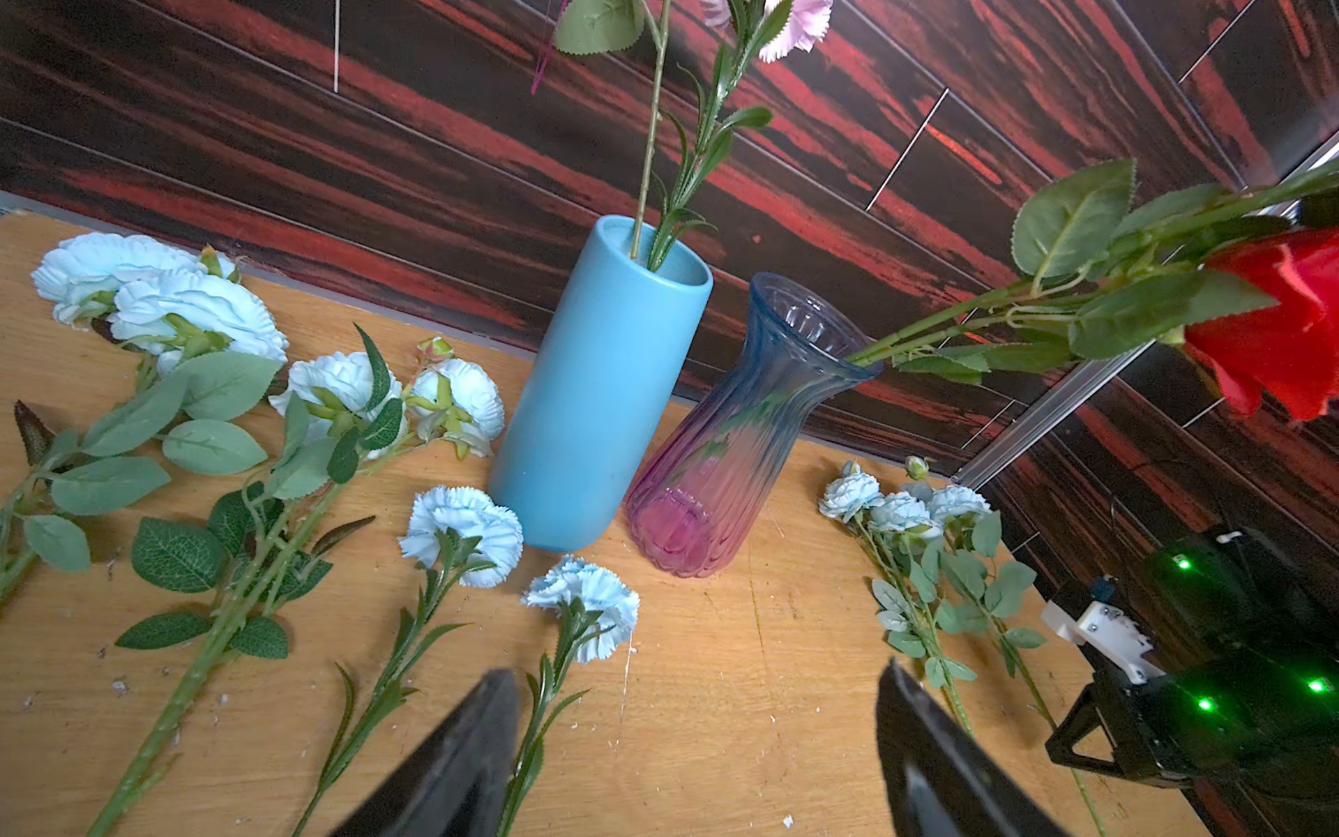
Prompt: Looking at the picture, what's the actual width of the blue vase at x=630, y=312?
(A) 8 cm
(B) 4 cm
Response: (A)

Prompt: What's the camera depth reading for the blue vase at x=630, y=312?
(A) 12 cm
(B) 24 cm
(C) 6 cm
(D) 3 cm
Response: (B)

Prompt: At what distance from the camera does the purple vase at x=704, y=483 appear?
(A) 53 cm
(B) 34 cm
(C) 82 cm
(D) 22 cm
Response: (B)

